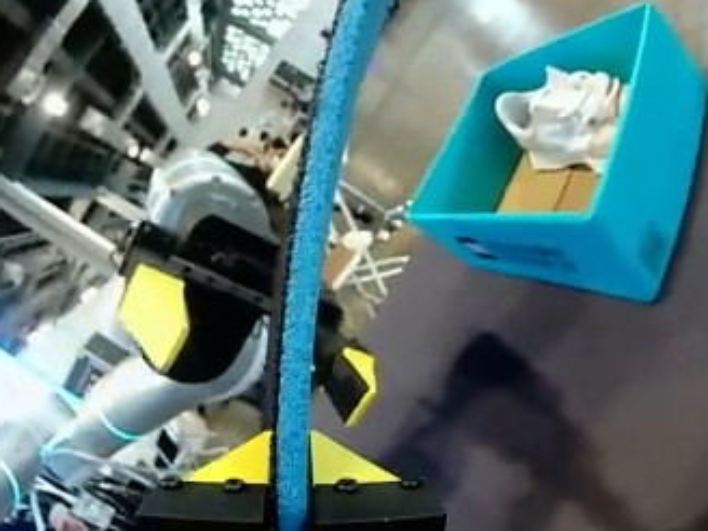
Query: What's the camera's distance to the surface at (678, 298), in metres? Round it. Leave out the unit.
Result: 0.4
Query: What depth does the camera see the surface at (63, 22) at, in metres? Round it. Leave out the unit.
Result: 4.4
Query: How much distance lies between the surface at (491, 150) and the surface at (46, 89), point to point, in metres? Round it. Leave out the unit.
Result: 6.5
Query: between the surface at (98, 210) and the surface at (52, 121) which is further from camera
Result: surface at (98, 210)
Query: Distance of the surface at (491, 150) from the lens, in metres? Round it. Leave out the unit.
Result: 0.7
